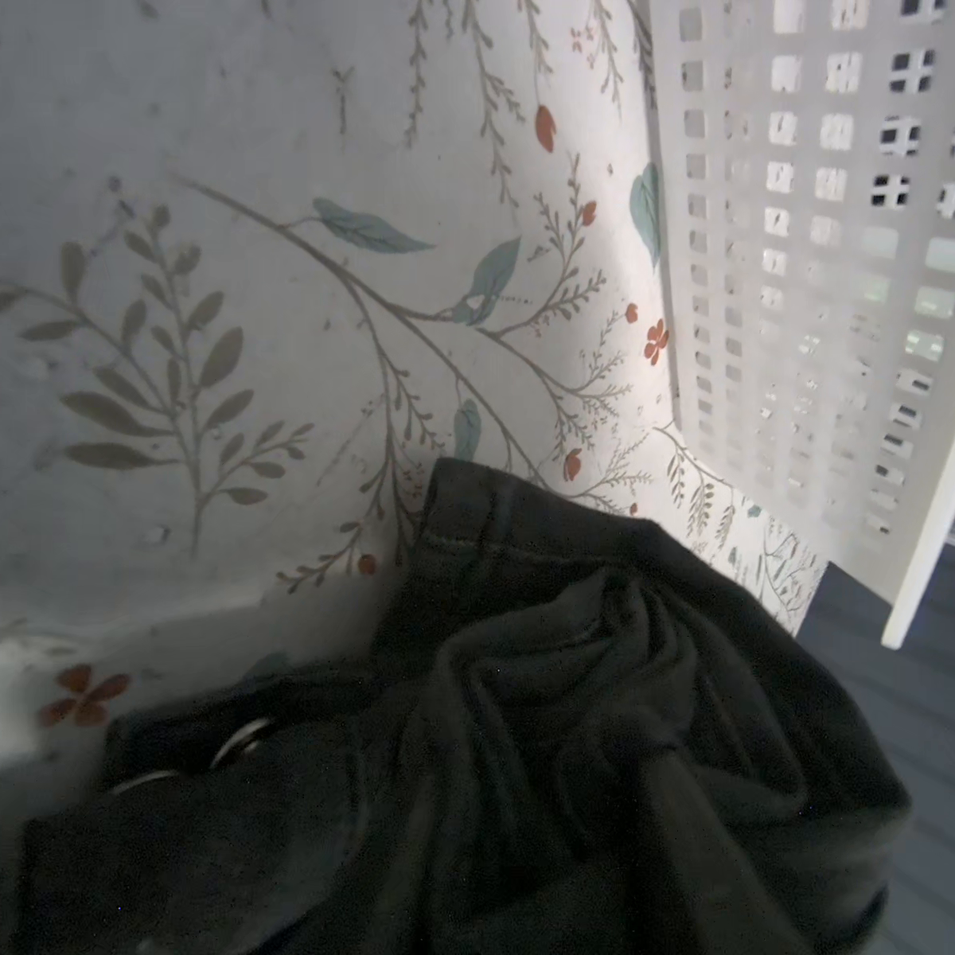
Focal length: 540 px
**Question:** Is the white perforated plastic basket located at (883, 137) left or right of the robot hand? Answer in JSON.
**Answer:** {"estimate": "right"}

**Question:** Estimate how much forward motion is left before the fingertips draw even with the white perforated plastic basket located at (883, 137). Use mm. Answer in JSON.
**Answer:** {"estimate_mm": 73}

